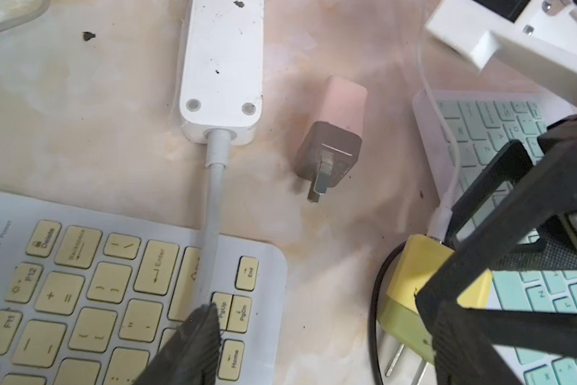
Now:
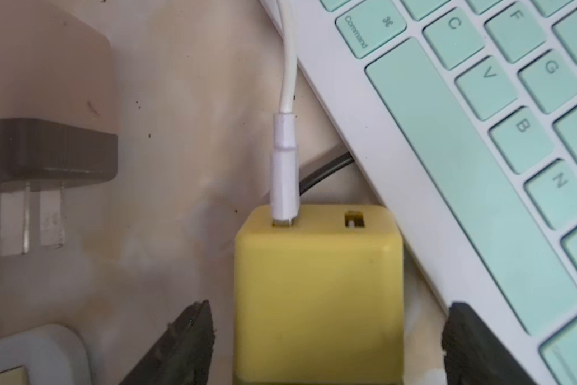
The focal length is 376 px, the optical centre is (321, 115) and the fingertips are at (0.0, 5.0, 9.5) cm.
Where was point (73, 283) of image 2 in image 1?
[288, 230]
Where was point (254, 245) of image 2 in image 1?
[423, 240]
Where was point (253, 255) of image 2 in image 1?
[419, 245]
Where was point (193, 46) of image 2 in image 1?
[382, 148]
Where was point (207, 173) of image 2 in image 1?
[369, 207]
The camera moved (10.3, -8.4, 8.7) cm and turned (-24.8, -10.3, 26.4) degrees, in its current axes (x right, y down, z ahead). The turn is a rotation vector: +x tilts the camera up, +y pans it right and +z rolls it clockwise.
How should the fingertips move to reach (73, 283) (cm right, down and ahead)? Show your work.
Match in image 1: (288, 230)
Lens distortion: small
Corrected for the turn = (288, 230) rotated by (24.8, 10.3, -26.4) degrees = (371, 56)
Parallax in x = 371 - 73 = 298 px
Pixels from centre = 371 - 321 = 50 px
Depth = (focal length * move right - pixels from centre * move ahead) / parallax = (376 * 10.3 - 50 * 8.7) / 298 = (3872.8 - 435) / 298 = 3437.8 / 298 = 11.5 cm
Right of the camera ~ -7.6 cm
Down from the camera ~ 4.8 cm
From the fingertips = (right, down, depth) - fingertips = (-7.6, 4.8, 11.5) - (0.0, 5.0, 9.5) = (-7.6, -0.2, 2.0) cm
Between the fingers? no
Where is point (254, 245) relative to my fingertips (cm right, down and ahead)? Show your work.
Match in image 1: (423, 240)
Lens distortion: small
Corrected for the turn = (423, 240) rotated by (24.8, 10.3, -26.4) degrees = (506, 3)
Parallax in x = 506 - 254 = 252 px
Pixels from centre = 506 - 321 = 185 px
Depth = (focal length * move right - pixels from centre * move ahead) / parallax = (376 * 10.3 - 185 * 8.7) / 252 = (3872.8 - 1609.5) / 252 = 2263.3 / 252 = 9.0 cm
Right of the camera ~ -1.6 cm
Down from the camera ~ 2.9 cm
From the fingertips = (right, down, depth) - fingertips = (-1.6, 2.9, 9.0) - (0.0, 5.0, 9.5) = (-1.6, -2.1, -0.5) cm
Between the fingers? no
